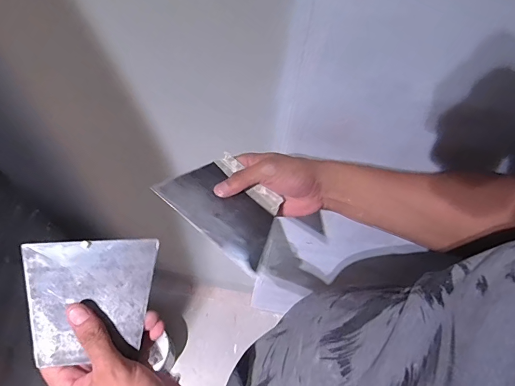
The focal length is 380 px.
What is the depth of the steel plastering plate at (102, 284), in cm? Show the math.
Edges: (20, 251), (158, 251)
Actual span ≈ 11.6 cm
Apparent span = 158 - 20 = 138 px
Distance = focal length · actual span / apparent span = 380 · 11.6 / 138 = 31.9 cm
